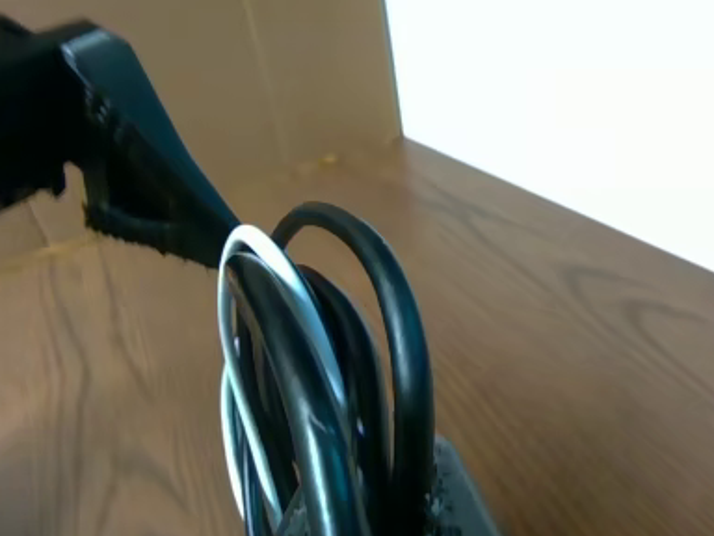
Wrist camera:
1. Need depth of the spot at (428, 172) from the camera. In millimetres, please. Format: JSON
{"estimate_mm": 923}
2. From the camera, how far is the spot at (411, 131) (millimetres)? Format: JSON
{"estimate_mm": 1054}
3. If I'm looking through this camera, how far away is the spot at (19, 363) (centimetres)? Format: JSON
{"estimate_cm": 66.6}
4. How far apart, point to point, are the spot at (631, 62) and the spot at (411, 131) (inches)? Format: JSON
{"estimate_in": 19.4}
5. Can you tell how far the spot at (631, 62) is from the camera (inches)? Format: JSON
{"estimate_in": 23.4}
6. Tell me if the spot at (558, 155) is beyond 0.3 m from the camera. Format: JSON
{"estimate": true}
